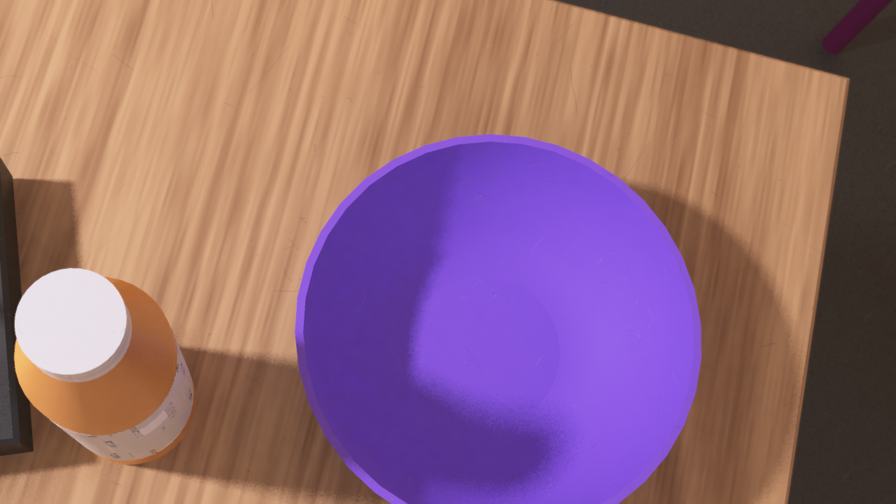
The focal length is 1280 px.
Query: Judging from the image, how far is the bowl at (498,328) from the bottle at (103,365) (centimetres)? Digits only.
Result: 20.0
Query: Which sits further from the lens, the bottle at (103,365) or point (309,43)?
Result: point (309,43)
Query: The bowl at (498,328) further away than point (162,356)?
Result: Yes.
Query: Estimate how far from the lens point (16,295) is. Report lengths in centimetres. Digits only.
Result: 48.9
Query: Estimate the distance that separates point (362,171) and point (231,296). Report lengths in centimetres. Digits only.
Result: 7.5
